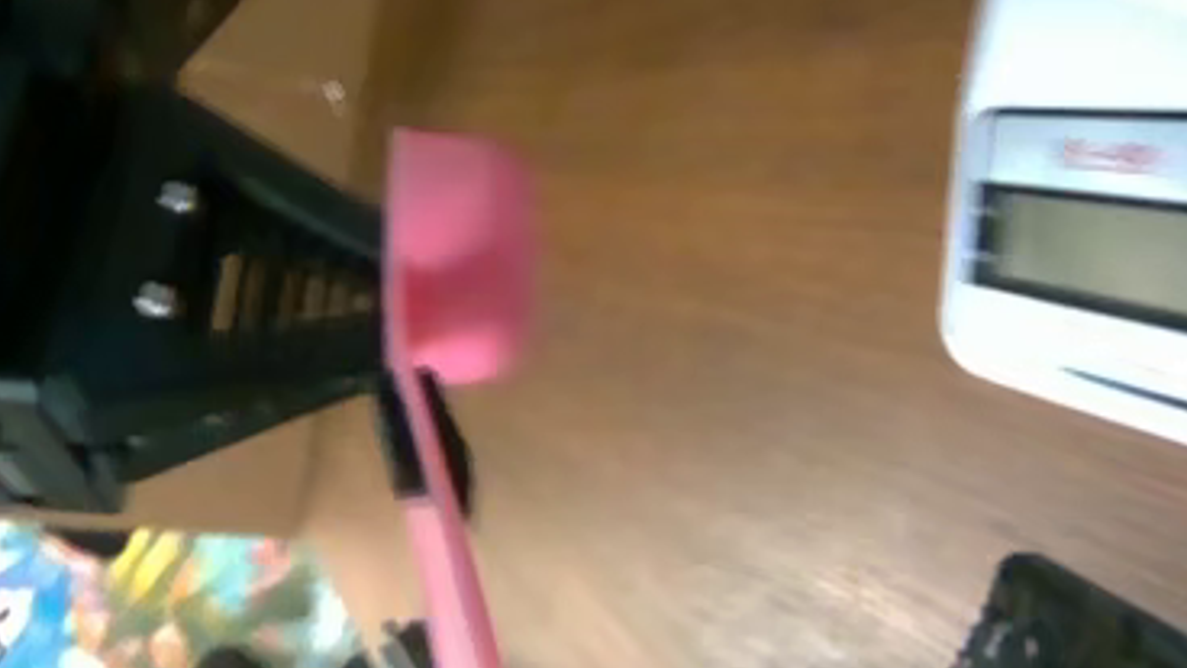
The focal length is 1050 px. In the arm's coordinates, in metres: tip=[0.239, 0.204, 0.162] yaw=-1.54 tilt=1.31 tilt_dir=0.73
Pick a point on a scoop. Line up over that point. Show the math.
Scoop: at (456, 204)
Going straight down, the gripper lands: right of the picture
Offset right in the picture ~ -0.053 m
Offset up in the picture ~ 0.063 m
Picture right, in the arm's axes = (cos(yaw), sin(yaw)) = (cos(-1.54), sin(-1.54)) = (0.031, -1.000)
Picture up, in the arm's axes = (-sin(yaw), cos(yaw)) = (1.000, 0.031)
Move = offset right * picture right + offset up * picture up = -0.053 * (0.031, -1.000) + 0.063 * (1.000, 0.031) = (0.061, 0.055) m
Goal = tip + move = (0.239, 0.204) + (0.061, 0.055) = (0.300, 0.259) m
Distance to move = sqrt(0.061**2 + 0.055**2) = 0.082 m
Lined up before moving (within 0.02 m)? 0.082 >= 0.02, so no
